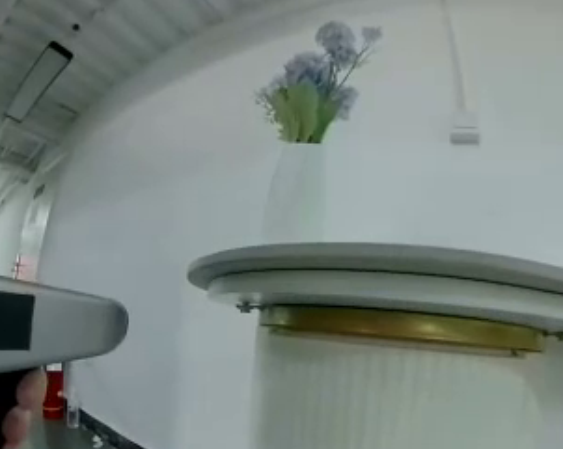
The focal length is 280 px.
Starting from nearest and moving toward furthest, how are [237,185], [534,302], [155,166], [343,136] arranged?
[534,302], [343,136], [237,185], [155,166]

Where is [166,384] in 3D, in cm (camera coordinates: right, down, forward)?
(-48.5, 60.0, 98.1)

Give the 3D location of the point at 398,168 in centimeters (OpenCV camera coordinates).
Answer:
(34.8, -18.6, 84.9)

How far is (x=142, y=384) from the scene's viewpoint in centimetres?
105.0

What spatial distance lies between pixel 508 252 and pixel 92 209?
2.186m

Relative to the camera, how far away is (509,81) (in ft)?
2.598

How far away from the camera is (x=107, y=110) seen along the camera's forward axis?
235.4 centimetres

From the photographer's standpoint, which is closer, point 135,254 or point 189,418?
point 189,418

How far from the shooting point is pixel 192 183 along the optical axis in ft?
4.250

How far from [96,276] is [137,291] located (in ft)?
1.523

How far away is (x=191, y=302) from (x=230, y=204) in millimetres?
405

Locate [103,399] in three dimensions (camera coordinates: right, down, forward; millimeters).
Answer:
(-964, 809, 1171)

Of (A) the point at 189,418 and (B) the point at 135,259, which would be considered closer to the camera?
(A) the point at 189,418

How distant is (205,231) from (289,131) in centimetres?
84.6

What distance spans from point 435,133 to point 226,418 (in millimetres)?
1165

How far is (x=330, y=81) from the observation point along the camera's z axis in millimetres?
344

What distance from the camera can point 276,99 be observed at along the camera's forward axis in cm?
37.9

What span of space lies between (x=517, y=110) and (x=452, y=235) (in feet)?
1.651

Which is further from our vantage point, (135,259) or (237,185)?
(135,259)

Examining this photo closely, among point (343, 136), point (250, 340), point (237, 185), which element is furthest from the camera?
point (237, 185)

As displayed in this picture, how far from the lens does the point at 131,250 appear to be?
1.380 metres

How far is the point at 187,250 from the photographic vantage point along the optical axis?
45.59 inches

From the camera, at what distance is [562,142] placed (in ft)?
2.085
